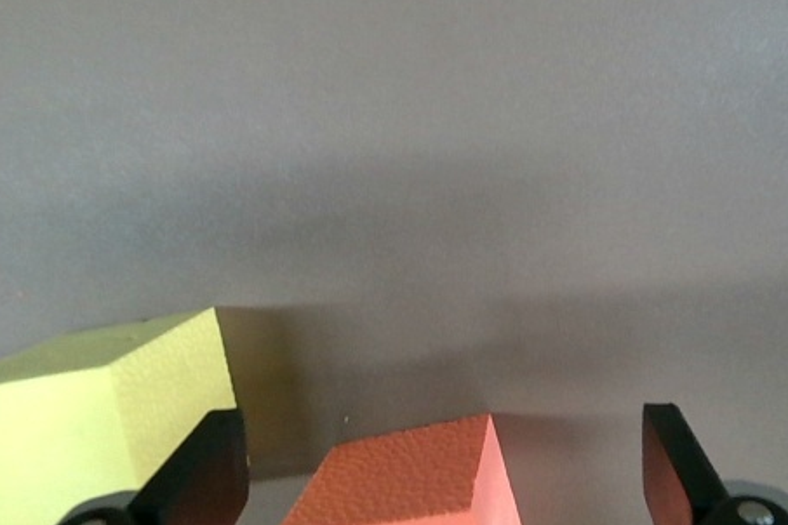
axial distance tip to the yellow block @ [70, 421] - 0.02 m
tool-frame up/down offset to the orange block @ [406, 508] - Down 0.04 m
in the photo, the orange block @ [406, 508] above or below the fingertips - Below
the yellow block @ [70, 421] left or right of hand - Left
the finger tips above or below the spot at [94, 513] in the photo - Above
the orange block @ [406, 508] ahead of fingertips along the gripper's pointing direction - 0.02 m
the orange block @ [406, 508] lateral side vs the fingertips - Left
